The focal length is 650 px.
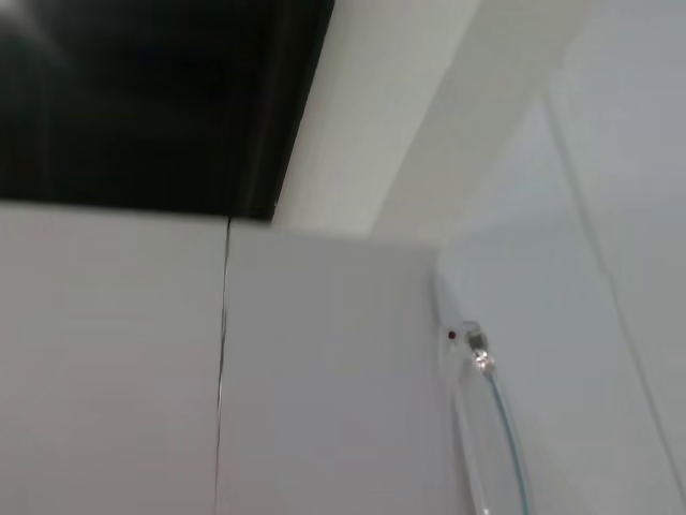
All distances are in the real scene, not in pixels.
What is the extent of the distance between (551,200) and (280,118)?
189.7cm

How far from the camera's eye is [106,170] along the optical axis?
9.454 feet

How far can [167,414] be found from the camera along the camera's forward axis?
33.85 inches

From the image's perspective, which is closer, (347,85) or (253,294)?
(253,294)

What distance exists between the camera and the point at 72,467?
0.803 metres

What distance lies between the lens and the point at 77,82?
2.584 m

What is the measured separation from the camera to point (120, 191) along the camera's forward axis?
2.958 metres

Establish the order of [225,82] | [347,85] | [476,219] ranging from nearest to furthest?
[476,219]
[347,85]
[225,82]

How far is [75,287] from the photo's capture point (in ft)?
2.994

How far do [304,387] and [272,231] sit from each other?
10.35 inches

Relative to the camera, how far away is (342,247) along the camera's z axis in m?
1.061

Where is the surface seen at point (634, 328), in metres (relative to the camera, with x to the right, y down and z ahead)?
(0.269, 0.066, 0.620)

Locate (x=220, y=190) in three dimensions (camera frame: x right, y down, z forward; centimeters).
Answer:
(-58.3, -30.8, 291.3)

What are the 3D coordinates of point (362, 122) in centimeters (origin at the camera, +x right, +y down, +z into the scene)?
(3.3, -35.9, 171.0)

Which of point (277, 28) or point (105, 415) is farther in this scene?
point (277, 28)

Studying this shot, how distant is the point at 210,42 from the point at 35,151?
1.002 m

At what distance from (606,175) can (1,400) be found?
763 millimetres

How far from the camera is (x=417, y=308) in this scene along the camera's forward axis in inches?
40.98

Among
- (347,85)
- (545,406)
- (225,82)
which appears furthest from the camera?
(225,82)

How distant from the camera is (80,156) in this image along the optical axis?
2837 mm

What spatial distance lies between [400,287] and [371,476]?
0.304m

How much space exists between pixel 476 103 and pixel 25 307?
0.764m
